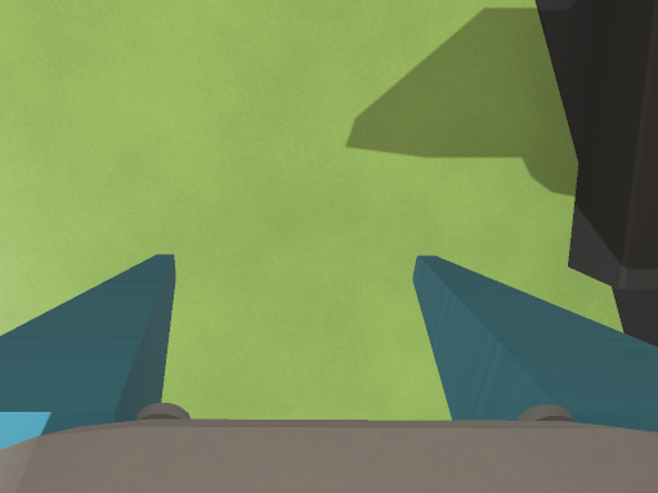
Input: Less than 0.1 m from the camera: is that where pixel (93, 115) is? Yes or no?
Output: no
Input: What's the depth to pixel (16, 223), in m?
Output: 0.132 m
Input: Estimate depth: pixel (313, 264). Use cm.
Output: 14.8 cm
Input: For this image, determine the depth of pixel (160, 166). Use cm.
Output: 13.6 cm
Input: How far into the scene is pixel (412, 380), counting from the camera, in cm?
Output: 16.1 cm
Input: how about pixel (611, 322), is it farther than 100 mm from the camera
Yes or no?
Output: yes
